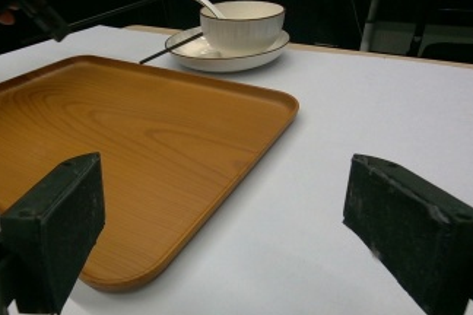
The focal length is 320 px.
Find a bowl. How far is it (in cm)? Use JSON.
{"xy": [241, 35], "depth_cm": 42.3}
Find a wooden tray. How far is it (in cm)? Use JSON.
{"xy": [180, 129], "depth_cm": 31.7}
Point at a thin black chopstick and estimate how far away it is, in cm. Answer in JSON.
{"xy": [196, 37], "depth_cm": 47.7}
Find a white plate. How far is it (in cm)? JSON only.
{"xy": [210, 60], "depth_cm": 41.1}
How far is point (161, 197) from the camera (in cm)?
23.8
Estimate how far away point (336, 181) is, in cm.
24.2
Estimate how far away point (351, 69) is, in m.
0.423
